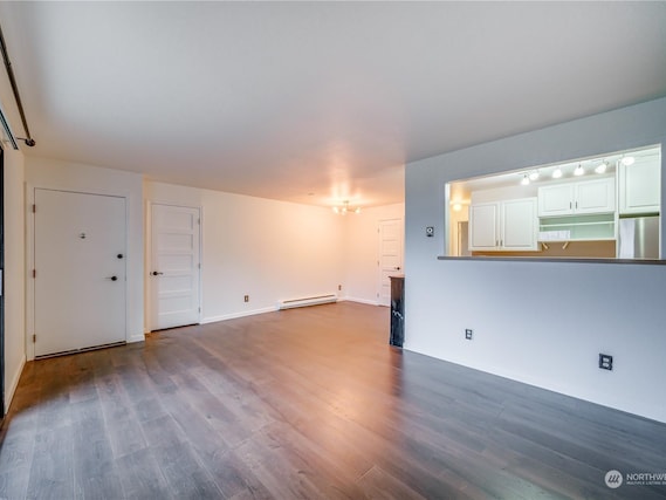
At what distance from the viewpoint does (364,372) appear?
10.5ft

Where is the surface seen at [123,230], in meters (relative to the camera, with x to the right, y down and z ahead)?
(-2.93, -0.28, 3.99)

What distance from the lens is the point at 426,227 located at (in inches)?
148

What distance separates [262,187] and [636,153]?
4656 mm

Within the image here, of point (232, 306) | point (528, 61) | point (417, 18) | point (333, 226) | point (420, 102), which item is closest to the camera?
point (417, 18)

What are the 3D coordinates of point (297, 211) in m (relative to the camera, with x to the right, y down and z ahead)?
(-0.82, -0.88, 6.75)

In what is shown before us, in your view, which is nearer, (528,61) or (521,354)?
(528,61)

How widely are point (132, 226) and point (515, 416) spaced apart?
4854mm

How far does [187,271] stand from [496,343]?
15.1 feet

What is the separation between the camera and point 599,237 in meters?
4.18

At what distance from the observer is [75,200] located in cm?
362

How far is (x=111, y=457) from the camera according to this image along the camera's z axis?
1.81 meters

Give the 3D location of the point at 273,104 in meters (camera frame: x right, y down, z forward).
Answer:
(-0.45, -1.09, 2.21)

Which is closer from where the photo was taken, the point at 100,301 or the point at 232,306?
the point at 100,301

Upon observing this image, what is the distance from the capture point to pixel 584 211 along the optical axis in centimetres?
418

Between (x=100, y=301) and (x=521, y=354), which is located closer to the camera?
(x=521, y=354)

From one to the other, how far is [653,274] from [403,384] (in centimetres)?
217

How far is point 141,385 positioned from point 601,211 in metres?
5.74

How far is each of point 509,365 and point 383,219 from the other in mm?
4493

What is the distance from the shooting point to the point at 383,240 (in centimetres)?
718

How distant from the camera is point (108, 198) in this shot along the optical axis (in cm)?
388

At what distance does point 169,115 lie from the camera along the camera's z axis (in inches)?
93.1

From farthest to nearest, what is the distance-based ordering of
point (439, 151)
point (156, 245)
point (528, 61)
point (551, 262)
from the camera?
point (156, 245) → point (439, 151) → point (551, 262) → point (528, 61)
